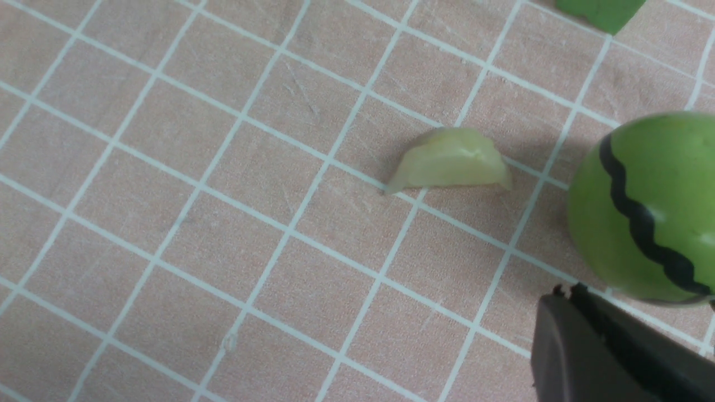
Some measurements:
distance from camera to the surface at column 10, row 180 (inches)? Leave out the unit. 10
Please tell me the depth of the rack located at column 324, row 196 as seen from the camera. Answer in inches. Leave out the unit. rack not visible
Work out how far the surface at column 57, row 209 is from the camera's viewpoint. Answer in inches. Leave out the unit. 9
